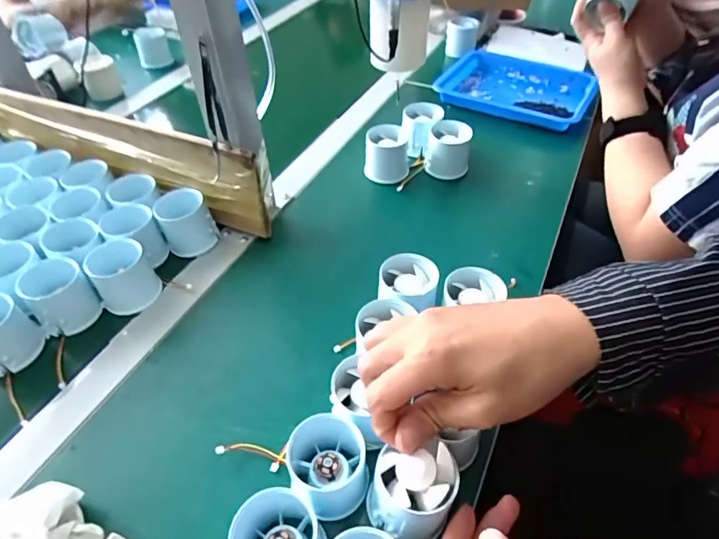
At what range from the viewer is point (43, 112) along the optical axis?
1.859 feet

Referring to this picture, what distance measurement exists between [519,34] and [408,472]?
83.5cm

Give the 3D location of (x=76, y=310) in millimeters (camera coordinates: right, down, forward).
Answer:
(-263, 39, 447)

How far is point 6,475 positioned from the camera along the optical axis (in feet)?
1.142

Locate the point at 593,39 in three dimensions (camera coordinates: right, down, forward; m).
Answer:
(0.286, -0.282, 0.587)

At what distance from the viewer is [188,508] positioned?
343mm

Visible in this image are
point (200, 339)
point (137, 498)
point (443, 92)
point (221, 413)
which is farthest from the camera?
point (443, 92)

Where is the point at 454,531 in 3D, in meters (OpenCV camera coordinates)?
(0.059, 0.162, 0.298)

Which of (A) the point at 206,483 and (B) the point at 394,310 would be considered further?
(B) the point at 394,310

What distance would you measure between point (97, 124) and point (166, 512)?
1.360 feet

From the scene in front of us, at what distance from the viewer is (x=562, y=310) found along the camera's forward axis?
0.937 feet

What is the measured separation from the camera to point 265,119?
1372mm

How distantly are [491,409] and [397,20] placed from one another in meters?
0.334

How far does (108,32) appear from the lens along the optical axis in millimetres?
1024

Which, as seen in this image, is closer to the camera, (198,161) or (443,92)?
(198,161)

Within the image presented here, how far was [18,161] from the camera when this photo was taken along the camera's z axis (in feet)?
1.902

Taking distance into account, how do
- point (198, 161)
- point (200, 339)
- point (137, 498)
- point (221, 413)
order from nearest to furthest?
point (137, 498) < point (221, 413) < point (200, 339) < point (198, 161)

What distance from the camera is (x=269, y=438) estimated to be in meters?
0.369

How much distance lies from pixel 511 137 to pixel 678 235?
28.6 centimetres

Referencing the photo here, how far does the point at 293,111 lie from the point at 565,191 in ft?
3.190

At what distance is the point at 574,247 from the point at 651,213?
0.282 metres

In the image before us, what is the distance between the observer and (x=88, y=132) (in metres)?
0.552

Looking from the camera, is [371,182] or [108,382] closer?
[108,382]
